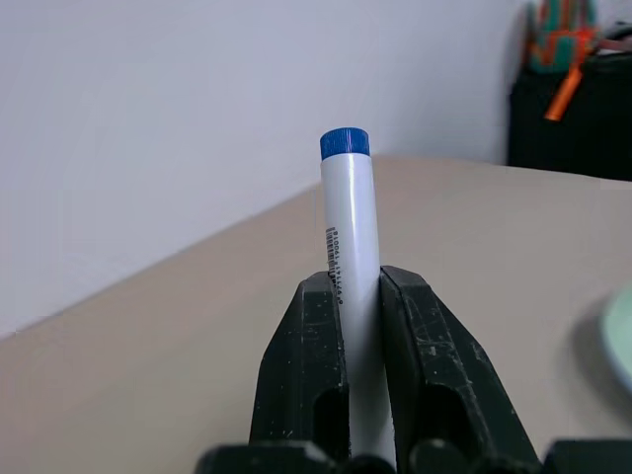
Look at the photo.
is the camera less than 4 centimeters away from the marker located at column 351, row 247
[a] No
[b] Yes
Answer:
a
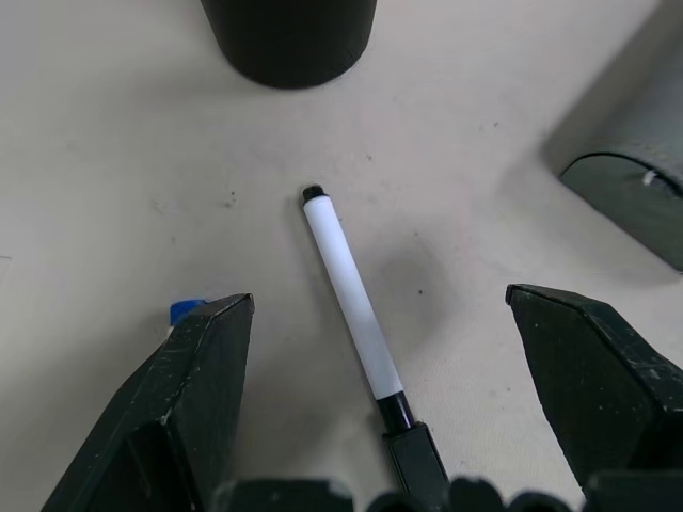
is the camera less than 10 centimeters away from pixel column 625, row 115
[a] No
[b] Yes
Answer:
a
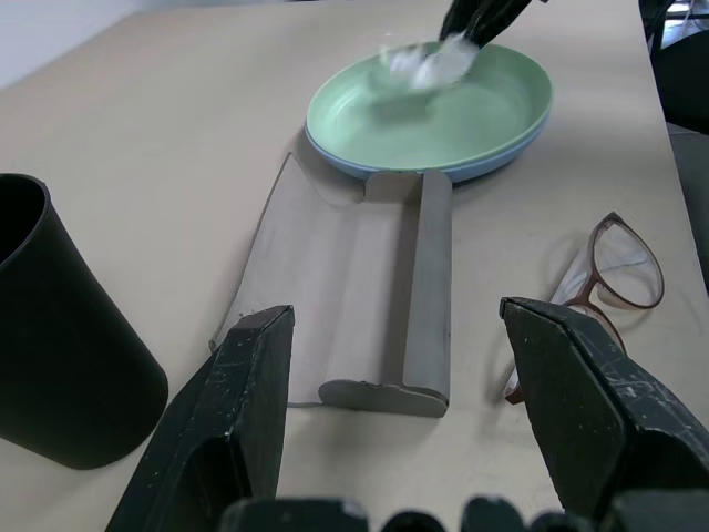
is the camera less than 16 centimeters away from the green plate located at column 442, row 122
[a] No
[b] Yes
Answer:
a
